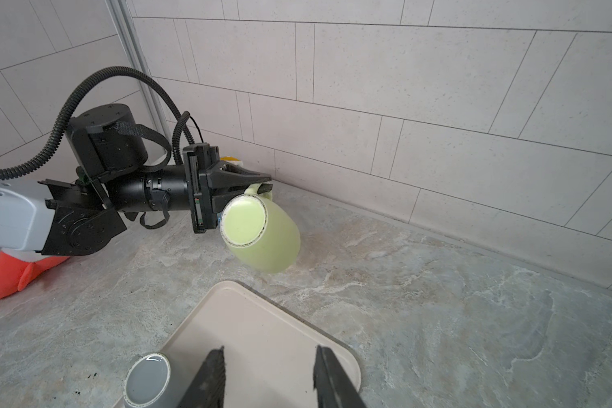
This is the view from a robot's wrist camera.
Question: If a hand at the photo's centre retreats from the grey ceramic mug at pixel (154, 384), does it go right or left?
Answer: right

Question: If the image is turned a quarter turn clockwise, does the grey ceramic mug at pixel (154, 384) end up lower or higher than the light green mug at pixel (259, 232)?
Answer: higher

